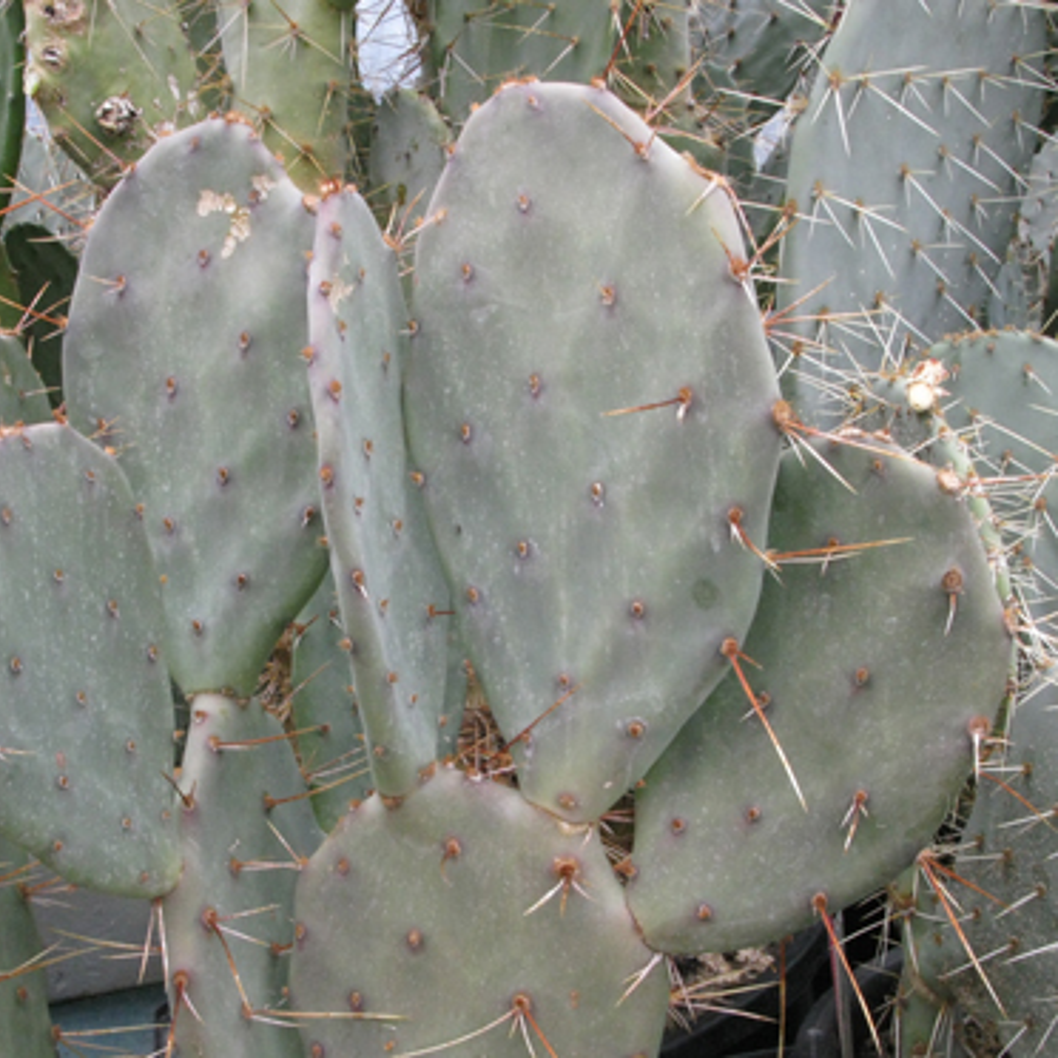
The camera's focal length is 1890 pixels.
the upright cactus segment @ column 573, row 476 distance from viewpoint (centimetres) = 59.7
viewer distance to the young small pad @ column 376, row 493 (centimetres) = 60.3
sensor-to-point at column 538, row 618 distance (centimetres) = 60.3
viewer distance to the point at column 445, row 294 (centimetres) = 61.4
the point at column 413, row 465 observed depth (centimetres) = 62.9
